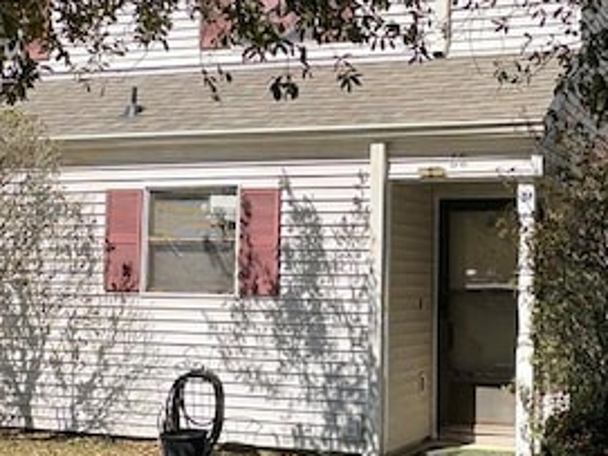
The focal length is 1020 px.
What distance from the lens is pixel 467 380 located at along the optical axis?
10.4m

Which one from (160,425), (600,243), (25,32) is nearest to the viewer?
(25,32)

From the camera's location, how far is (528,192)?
8695 mm

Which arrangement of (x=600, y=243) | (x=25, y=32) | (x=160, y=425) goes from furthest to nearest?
1. (x=160, y=425)
2. (x=600, y=243)
3. (x=25, y=32)

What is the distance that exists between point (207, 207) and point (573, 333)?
4071 mm

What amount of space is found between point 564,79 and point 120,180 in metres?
5.14

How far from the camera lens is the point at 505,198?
10.1m

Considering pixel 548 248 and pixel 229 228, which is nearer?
pixel 548 248

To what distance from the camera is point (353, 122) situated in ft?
31.4

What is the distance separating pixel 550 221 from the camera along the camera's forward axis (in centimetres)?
814

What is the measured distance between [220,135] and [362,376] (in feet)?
8.99

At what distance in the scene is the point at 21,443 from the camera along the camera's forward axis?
34.7 feet

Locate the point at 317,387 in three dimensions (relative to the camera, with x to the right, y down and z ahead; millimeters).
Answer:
(136, 1517, 9716)

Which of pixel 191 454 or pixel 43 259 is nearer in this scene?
pixel 191 454

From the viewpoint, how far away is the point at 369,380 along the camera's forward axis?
9.42 meters

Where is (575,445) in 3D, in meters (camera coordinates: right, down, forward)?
(2.20, 1.77, 8.08)

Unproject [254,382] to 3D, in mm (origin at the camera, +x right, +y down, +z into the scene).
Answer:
(-469, 1508, 9998)

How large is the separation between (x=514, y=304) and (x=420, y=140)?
2046 millimetres

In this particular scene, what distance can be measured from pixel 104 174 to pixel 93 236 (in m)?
0.67

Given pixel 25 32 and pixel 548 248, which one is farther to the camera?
pixel 548 248

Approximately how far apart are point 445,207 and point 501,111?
5.71ft

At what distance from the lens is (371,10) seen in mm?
6519

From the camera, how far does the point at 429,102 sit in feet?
31.6
